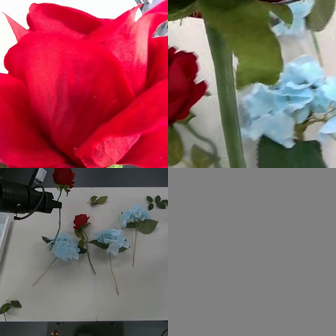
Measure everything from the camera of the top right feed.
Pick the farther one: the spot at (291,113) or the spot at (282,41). The spot at (282,41)
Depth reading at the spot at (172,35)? 35.9 cm
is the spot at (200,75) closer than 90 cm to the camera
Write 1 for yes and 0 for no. 1
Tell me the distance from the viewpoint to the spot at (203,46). 38.3 cm
